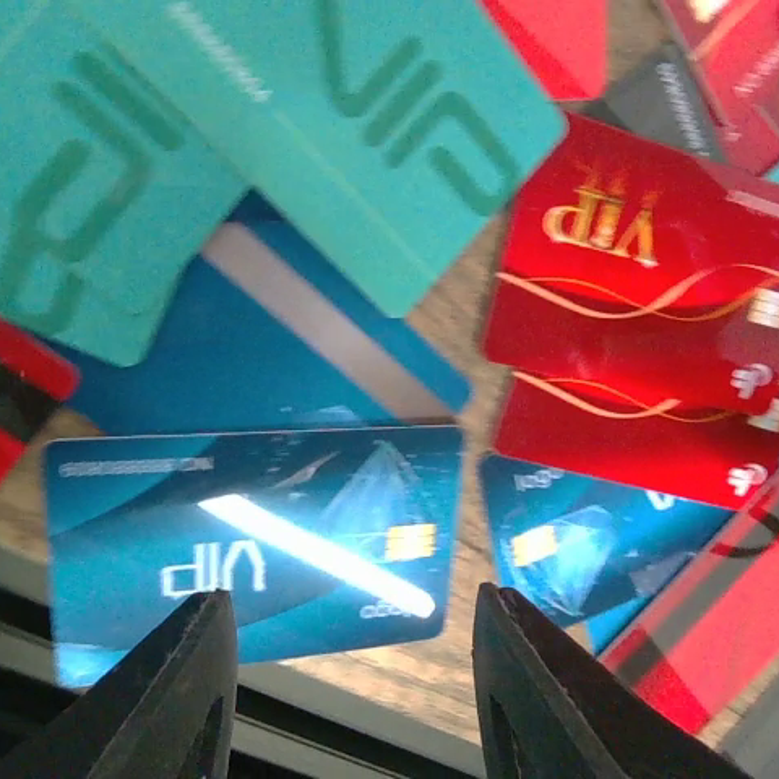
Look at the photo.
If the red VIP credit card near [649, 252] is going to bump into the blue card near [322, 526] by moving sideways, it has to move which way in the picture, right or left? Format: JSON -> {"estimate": "left"}
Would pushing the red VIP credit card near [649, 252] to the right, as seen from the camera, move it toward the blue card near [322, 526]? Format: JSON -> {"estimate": "no"}
